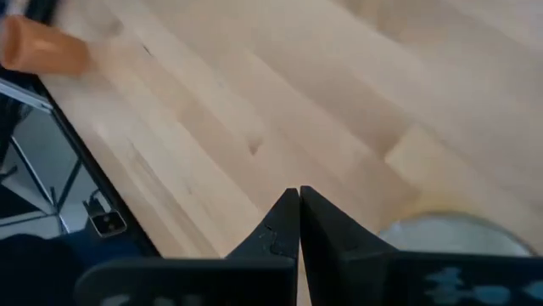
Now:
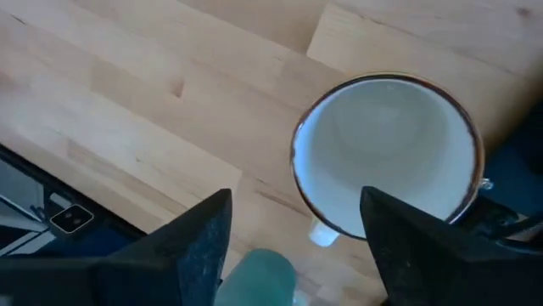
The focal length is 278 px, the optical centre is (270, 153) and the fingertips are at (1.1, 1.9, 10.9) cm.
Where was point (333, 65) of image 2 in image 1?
[407, 178]
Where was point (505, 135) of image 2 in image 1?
out of view
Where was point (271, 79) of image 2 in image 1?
[344, 168]
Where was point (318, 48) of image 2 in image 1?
[398, 160]
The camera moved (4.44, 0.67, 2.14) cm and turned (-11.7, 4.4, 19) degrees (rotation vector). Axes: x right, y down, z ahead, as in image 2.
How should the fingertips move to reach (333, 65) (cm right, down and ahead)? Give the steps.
In image 1: (407, 178)
Lens distortion: small
With the camera's turn undone = (407, 178) rotated by (11.7, -4.4, -19) degrees = (375, 80)
Shift in x = 375 - 333 = 42 px
Pixels from centre = 375 - 270 = 105 px
Depth = (focal length * move right - pixels from centre * move ahead) / shift = (278 * 4.44 - 105 * 2.14) / 42 = (1234.32 - 224.7) / 42 = 1009.62 / 42 = 24.0 cm
Right of the camera = (x - centre x) * depth / focal length = (333 - 270) * 24.0 / 278 = 5.4 cm
Down from the camera = (y - centre y) * depth / focal length = (65 - 153) * 24.0 / 278 = -7.6 cm
Offset = (right, down, depth) - fingertips = (5.4, -7.6, 24.0) - (1.1, 1.9, 10.9) = (4.3, -9.5, 13.1) cm
Would closing now pinch that exact spot? no
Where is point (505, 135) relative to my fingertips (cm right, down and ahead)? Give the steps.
In image 1: out of view, so can't triangulate
Depth by eye: about 21.3 cm
Right of the camera: about 18.2 cm
Down from the camera: about -1.4 cm
Offset = (right, down, depth) - fingertips = (18.2, -1.4, 21.3) - (1.1, 1.9, 10.9) = (17.1, -3.3, 10.4) cm
Would closing now pinch that exact spot? no
